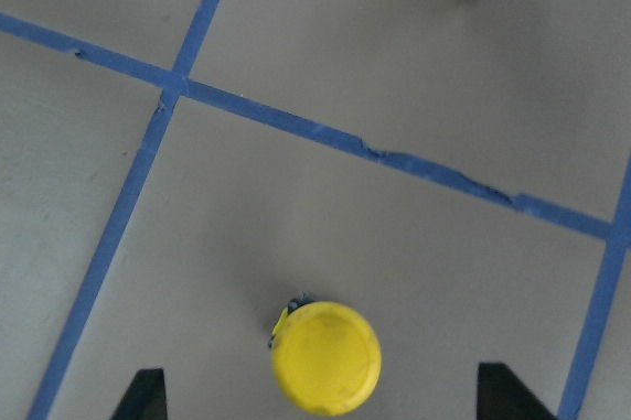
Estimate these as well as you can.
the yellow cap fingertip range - 5.1 centimeters
